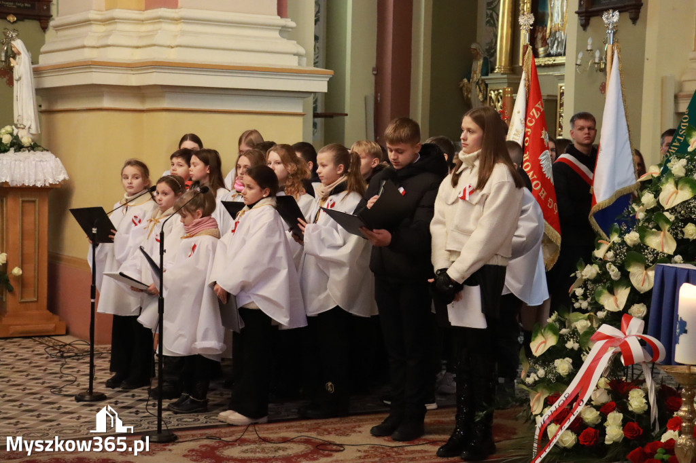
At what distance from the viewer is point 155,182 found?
25.7 ft

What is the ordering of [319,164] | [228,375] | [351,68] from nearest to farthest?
1. [319,164]
2. [228,375]
3. [351,68]

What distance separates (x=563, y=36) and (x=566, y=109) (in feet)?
8.06

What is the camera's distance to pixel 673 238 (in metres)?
4.04

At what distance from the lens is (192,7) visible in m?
7.88

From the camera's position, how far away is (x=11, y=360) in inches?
282

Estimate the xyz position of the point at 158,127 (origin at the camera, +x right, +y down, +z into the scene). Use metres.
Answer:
(-1.48, -0.81, 7.81)

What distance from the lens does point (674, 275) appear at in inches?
149

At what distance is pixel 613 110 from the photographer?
7.34 m

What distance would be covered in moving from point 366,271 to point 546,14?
31.5ft

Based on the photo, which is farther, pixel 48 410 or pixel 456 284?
pixel 48 410

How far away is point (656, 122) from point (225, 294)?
6849 mm

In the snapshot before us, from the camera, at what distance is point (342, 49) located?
14023mm

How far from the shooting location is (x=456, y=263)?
464cm

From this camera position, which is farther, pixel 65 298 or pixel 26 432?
pixel 65 298

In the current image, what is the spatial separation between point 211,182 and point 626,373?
3.28 metres

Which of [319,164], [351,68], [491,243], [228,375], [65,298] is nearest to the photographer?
[491,243]

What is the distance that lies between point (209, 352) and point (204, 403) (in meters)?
0.35

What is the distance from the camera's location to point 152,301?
19.9 ft

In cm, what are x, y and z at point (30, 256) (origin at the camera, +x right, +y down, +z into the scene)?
(-262, 21, 830)

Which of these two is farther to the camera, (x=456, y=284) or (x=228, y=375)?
(x=228, y=375)

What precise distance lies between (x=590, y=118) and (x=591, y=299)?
9.18 ft

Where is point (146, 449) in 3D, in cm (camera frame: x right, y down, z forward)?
(-98, 106, 491)
